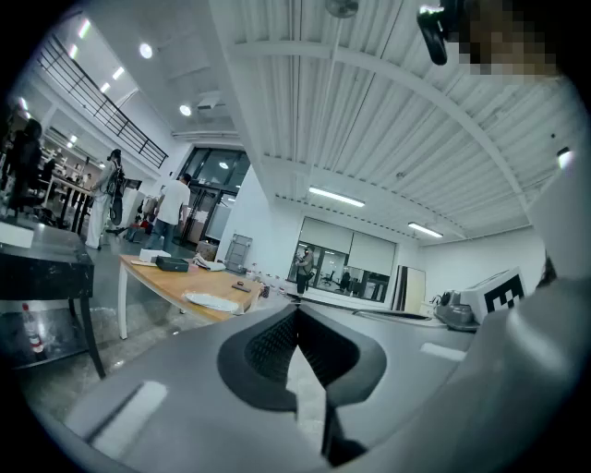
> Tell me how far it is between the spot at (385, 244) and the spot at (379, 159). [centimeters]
approximately 353 centimeters
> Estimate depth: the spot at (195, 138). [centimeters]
approximately 470 centimeters
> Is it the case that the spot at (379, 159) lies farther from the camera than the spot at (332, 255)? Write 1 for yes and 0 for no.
0
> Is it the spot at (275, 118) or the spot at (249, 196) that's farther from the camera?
the spot at (249, 196)
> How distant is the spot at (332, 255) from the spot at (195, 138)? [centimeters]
approximately 759 centimeters
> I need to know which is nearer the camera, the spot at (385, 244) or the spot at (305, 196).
the spot at (305, 196)
